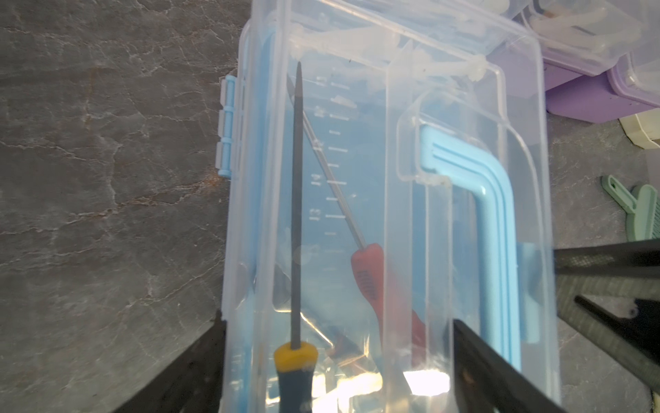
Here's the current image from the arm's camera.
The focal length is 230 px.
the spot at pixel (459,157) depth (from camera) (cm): 9.2
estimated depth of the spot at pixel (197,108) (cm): 17.6
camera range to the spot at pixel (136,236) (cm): 15.8
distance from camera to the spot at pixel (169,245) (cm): 16.4
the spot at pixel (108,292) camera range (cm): 15.1
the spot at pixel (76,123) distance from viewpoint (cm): 15.2
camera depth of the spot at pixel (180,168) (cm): 17.0
